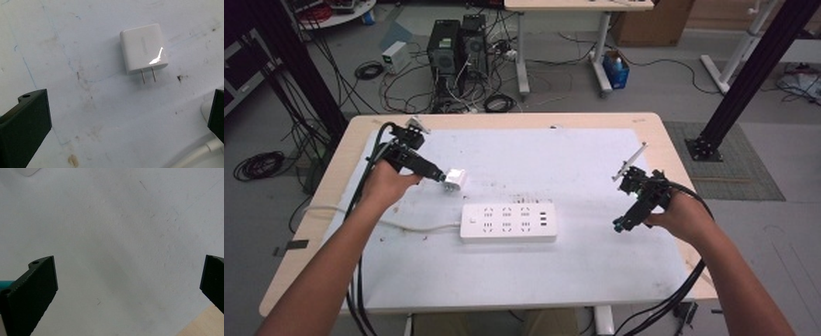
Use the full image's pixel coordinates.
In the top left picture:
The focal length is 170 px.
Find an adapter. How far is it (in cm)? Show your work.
Position in the image: (144, 48)
Opposite edges: (123, 59), (163, 50)
Size in pixels = sqrt((163 - 123)**2 + (59 - 50)**2) = 41 px
Physical size ~ 4.5 cm
Depth = focal length * physical size / size in pixels = 170 * 4.5 / 41 = 18.7 cm
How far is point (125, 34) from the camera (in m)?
0.193
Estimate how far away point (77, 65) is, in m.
0.218
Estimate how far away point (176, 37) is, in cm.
21.4
